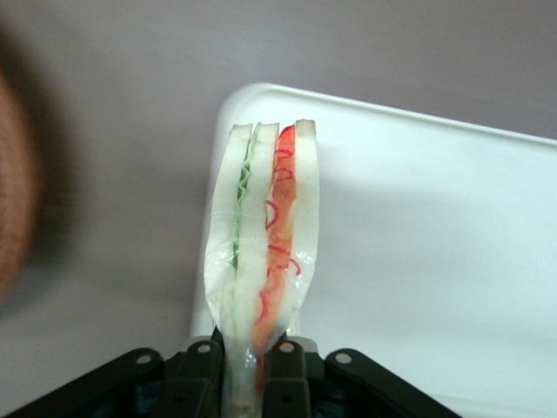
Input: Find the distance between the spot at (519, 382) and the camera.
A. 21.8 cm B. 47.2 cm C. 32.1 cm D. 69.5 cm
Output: C. 32.1 cm
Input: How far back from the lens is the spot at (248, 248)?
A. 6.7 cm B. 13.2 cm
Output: B. 13.2 cm
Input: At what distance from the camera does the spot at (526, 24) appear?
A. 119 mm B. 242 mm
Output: B. 242 mm
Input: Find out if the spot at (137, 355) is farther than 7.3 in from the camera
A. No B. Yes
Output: A. No
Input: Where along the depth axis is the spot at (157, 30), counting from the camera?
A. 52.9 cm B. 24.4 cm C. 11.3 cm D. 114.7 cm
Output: B. 24.4 cm
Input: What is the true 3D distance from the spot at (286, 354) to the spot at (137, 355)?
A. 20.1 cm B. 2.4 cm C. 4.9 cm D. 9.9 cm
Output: C. 4.9 cm
